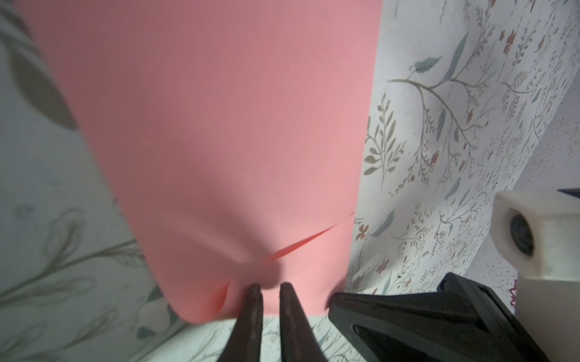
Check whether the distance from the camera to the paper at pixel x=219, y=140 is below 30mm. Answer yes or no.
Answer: No
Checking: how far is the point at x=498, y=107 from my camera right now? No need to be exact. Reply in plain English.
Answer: In camera coordinates, the point at x=498, y=107 has a depth of 207mm.
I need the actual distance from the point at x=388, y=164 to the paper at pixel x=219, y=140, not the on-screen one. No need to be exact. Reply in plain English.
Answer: The estimated distance from the paper at pixel x=219, y=140 to the point at x=388, y=164 is 108mm.
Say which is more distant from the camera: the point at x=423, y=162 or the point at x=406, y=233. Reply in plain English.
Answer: In terms of distance to the camera, between the point at x=423, y=162 and the point at x=406, y=233 the larger belongs to the point at x=406, y=233.
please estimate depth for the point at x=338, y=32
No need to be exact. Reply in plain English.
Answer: The point at x=338, y=32 sits 74mm from the camera.
